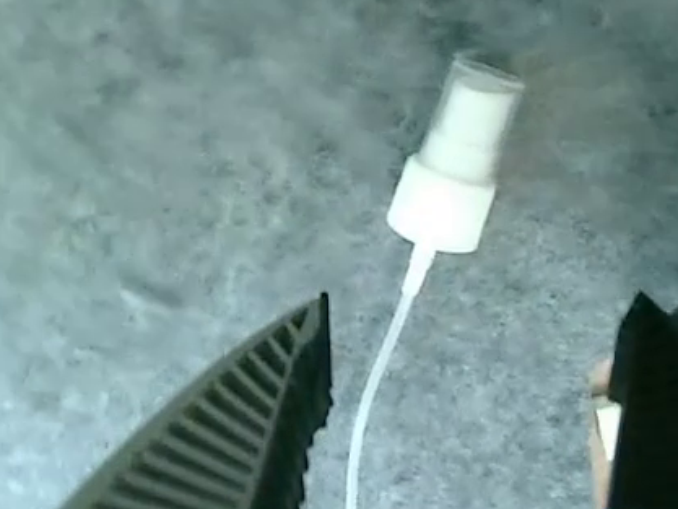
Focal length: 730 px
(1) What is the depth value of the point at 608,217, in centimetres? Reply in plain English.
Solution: The point at 608,217 sits 18.5 cm from the camera.
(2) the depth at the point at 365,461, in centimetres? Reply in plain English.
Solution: The depth of the point at 365,461 is 22.2 cm.
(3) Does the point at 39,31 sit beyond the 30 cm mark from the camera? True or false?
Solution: false
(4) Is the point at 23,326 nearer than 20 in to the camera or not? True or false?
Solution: true
